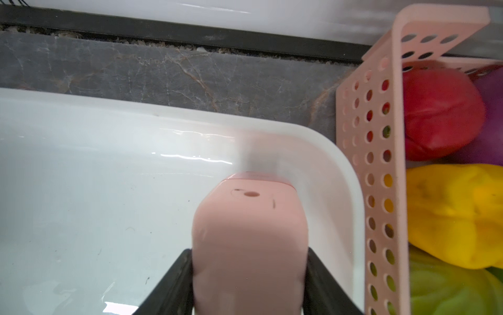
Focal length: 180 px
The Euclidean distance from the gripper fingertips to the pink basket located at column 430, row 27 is 17.7cm.
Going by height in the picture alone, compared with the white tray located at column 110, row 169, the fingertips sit lower.
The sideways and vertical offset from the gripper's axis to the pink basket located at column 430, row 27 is 11.9cm right and 10.7cm up.
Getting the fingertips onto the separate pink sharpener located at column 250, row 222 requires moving 0.1cm right, 3.4cm up and 1.0cm back.
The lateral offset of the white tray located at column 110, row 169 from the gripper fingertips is 13.2cm left.
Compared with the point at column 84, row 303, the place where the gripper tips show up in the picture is higher.
